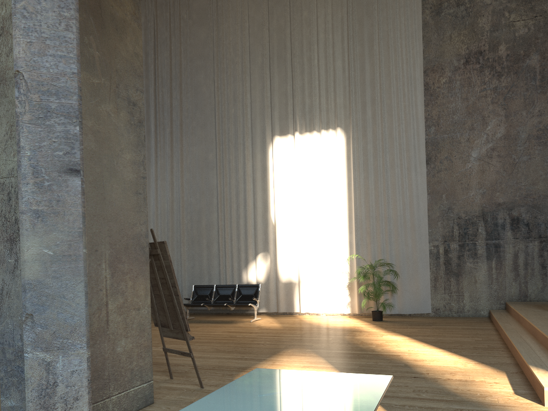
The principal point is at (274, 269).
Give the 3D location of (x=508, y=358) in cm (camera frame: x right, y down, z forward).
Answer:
(296, 112, 593)

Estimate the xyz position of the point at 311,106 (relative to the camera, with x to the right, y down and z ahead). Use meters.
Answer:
(0.90, -3.90, 11.26)

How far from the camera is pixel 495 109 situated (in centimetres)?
1000

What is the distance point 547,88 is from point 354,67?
408 centimetres

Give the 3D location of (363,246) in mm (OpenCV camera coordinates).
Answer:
(2078, -525, 10900)

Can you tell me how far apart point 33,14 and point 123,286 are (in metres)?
2.16

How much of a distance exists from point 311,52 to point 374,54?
150 centimetres

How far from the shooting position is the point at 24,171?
2.48 meters

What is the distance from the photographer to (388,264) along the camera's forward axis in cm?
994

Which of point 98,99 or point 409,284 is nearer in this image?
point 98,99

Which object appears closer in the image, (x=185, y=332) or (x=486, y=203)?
(x=185, y=332)

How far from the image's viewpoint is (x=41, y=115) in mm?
2513

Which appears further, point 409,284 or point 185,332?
point 409,284

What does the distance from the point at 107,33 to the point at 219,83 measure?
28.5 feet

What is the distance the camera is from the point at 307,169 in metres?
11.3

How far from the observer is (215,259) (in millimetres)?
12300

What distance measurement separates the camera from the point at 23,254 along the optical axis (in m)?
2.48

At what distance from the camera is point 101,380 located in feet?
12.4

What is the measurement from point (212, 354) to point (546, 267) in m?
7.25

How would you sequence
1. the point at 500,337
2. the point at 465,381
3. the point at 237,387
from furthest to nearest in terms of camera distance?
the point at 500,337 > the point at 465,381 > the point at 237,387

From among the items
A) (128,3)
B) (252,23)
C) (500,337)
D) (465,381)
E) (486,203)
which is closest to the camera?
(128,3)

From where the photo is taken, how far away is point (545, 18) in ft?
31.6

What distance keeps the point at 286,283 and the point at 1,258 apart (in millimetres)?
8358
